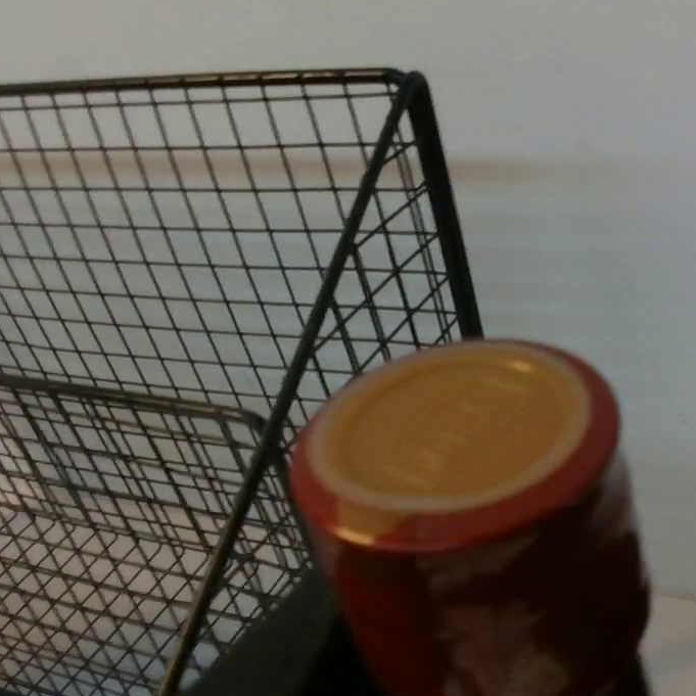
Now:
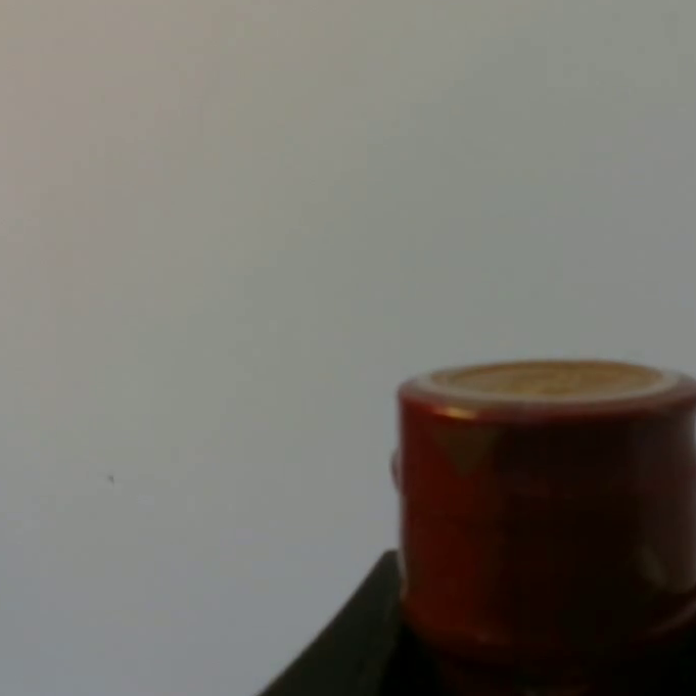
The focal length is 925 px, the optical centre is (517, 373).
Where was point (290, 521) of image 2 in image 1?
out of view
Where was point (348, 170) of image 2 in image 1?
out of view
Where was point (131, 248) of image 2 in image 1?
out of view
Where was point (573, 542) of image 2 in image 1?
moved
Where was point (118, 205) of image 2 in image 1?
out of view
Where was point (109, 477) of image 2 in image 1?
out of view
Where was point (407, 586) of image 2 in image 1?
on the gripper
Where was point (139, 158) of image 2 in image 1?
out of view
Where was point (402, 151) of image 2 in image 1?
out of view
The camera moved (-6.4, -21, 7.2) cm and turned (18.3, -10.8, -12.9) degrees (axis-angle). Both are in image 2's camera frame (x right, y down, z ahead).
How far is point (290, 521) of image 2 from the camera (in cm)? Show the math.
Same point in image 1: out of view, so can't triangulate
Estimated depth: about 29.3 cm
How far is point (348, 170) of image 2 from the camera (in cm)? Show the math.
Same point in image 1: out of view, so can't triangulate
Estimated depth: about 23.6 cm
